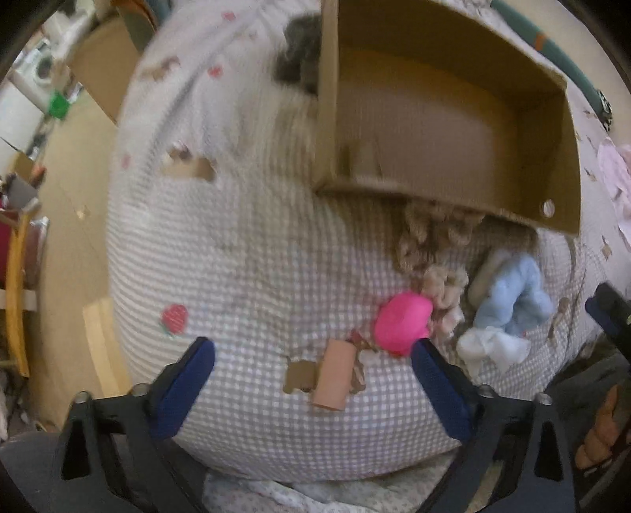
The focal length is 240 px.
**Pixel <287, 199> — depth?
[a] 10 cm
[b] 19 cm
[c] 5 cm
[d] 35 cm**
b

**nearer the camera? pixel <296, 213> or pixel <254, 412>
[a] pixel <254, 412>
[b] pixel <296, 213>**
a

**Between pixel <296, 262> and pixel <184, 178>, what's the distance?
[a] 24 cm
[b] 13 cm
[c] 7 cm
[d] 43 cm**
b

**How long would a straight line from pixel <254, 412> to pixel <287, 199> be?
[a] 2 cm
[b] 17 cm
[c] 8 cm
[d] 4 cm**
b

